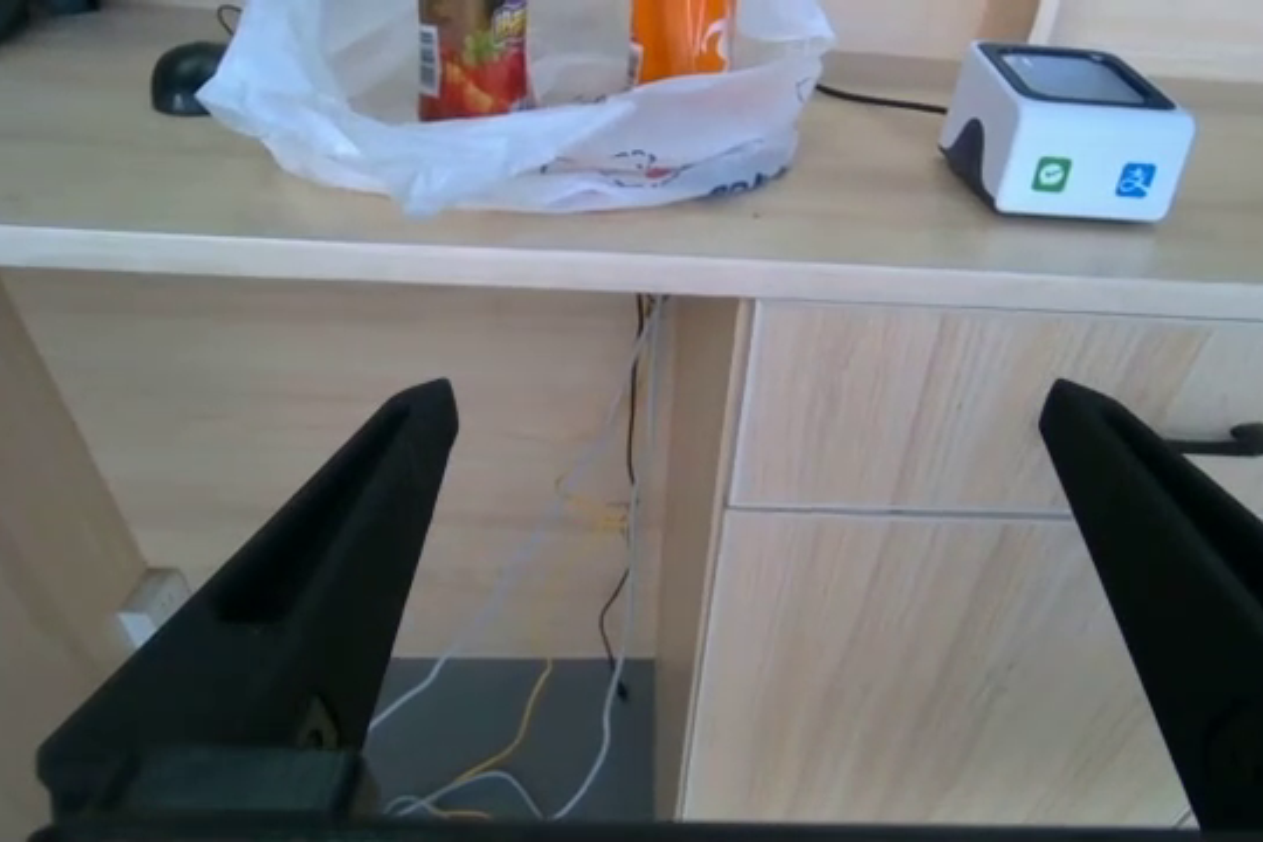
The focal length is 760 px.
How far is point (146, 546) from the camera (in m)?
1.10
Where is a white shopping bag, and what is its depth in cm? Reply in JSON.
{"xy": [536, 129], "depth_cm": 30.6}
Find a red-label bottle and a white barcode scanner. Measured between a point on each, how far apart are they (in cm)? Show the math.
Red-label bottle: at (471, 54), depth ≈ 37.8 cm
White barcode scanner: at (1065, 134), depth ≈ 38.4 cm
Difference across the image ≈ 30.2 cm
Depth difference = 38.4 − 37.8 = 0.6 cm
Distance = √(difference across the image² + depth difference²) = √(30.2² + 0.6²) = 30.2 cm
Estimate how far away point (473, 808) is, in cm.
107.4
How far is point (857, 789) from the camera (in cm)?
63.8
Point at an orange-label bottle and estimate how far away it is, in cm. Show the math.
Location: (681, 36)
Opposite edges: (630, 43), (730, 43)
Size in the image = 730 − 630 = 100 px
Actual size ≈ 5.8 cm
Distance from the camera = focal length × actual size / size in the image = 760 × 5.8 / 100 = 44.1 cm
